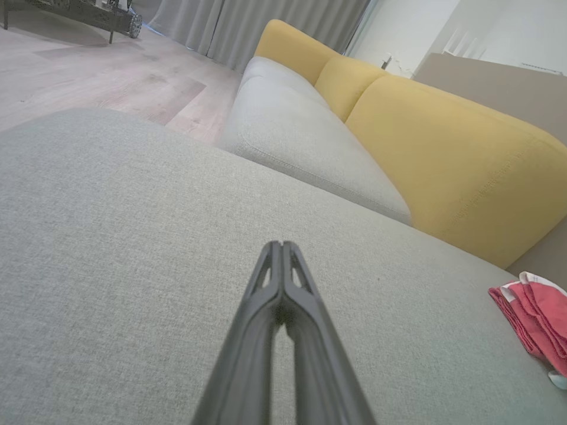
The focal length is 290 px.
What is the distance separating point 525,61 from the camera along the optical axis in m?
1.328

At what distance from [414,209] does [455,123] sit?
0.947 ft

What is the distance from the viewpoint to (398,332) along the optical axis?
290 millimetres

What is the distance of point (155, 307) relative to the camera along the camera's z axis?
0.199m

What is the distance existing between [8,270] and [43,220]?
49mm

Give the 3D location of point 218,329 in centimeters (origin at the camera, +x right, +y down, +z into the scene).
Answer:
(-4.7, 8.4, 20.9)

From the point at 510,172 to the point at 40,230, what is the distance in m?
0.870

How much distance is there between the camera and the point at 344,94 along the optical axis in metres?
1.784

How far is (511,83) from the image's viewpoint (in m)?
1.086

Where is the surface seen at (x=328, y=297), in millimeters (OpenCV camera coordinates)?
(43, 82, 281)

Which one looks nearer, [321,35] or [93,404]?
[93,404]

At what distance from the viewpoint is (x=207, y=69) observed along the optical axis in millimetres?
2540

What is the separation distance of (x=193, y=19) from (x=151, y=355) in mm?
3533

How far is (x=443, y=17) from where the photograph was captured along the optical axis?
5.424ft

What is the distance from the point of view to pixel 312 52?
7.928 ft

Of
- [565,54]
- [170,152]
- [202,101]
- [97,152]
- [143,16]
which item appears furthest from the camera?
[143,16]

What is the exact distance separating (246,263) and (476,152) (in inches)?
29.29

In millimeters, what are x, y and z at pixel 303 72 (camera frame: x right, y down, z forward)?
(172, -1220, 2495)

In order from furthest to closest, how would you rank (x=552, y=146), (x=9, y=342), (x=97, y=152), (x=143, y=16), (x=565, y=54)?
(x=143, y=16) > (x=565, y=54) > (x=552, y=146) > (x=97, y=152) > (x=9, y=342)

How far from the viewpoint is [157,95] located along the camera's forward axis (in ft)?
4.976

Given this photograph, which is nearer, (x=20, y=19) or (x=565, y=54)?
(x=565, y=54)

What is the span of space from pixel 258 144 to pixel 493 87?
109.9 cm

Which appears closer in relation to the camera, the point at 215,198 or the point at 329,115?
the point at 215,198
